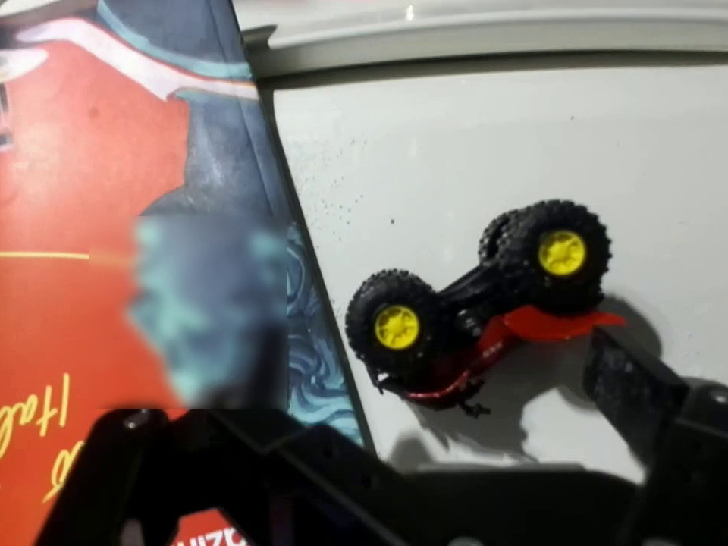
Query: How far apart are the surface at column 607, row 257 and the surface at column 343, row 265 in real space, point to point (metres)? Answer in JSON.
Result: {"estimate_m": 0.102}
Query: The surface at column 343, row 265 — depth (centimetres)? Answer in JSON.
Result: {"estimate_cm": 22.4}
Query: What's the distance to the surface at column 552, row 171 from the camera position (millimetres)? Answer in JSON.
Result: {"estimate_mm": 222}
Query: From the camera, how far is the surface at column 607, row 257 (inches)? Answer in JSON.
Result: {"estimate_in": 6.1}
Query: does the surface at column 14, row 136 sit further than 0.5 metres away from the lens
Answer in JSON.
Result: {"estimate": false}
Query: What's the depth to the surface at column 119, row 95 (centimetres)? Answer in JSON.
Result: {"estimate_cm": 23.5}
